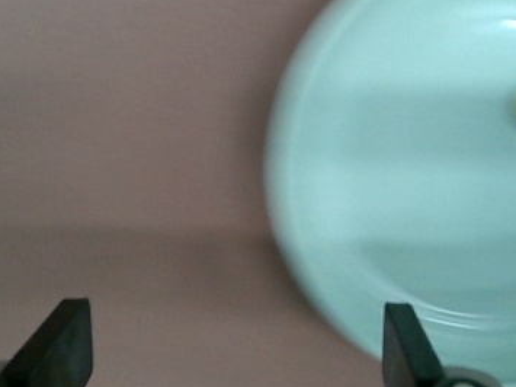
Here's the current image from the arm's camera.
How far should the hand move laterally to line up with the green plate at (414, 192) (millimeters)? 72 millimeters right, roughly.
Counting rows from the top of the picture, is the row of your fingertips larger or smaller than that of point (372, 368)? The row number is smaller for the fingertips.
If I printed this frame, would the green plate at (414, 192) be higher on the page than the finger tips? Yes.
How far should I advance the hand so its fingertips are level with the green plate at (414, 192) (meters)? 0.086 meters in the pointing direction.
